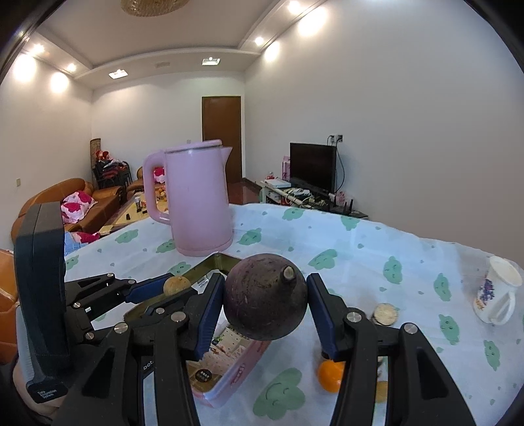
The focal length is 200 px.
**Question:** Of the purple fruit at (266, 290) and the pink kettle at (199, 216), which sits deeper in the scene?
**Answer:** pink kettle

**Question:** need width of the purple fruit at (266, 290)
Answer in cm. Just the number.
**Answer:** 4

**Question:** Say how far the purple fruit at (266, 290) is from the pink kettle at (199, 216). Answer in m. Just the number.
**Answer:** 0.32

